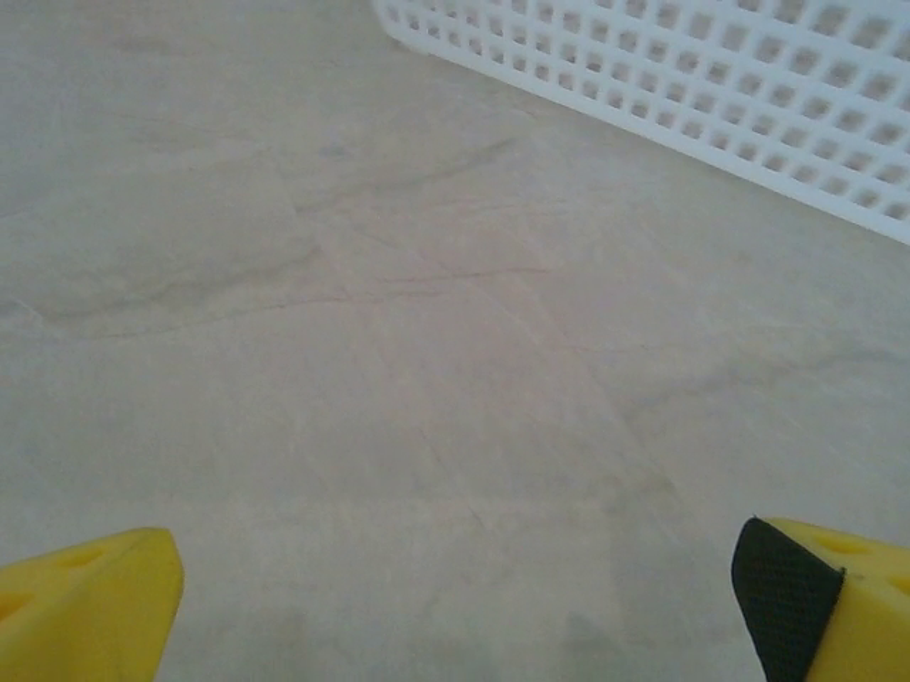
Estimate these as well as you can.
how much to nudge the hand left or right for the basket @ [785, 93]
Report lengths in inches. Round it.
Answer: From here, 4 in right.
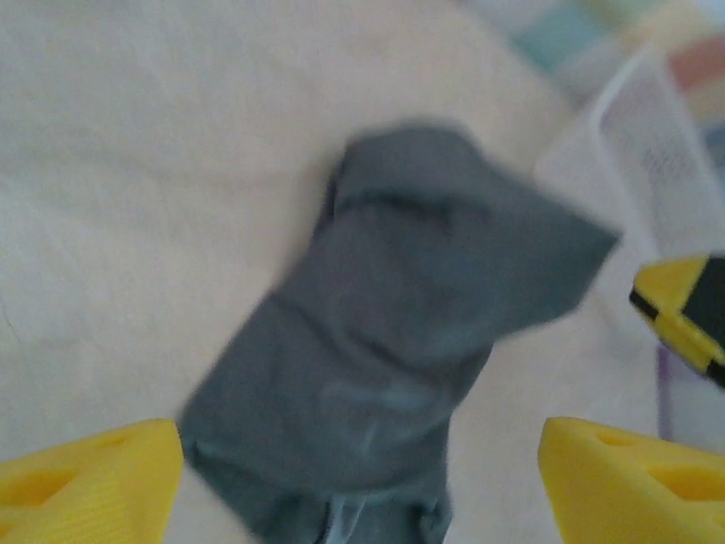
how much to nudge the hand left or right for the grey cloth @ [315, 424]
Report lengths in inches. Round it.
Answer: From here, 1 in left.
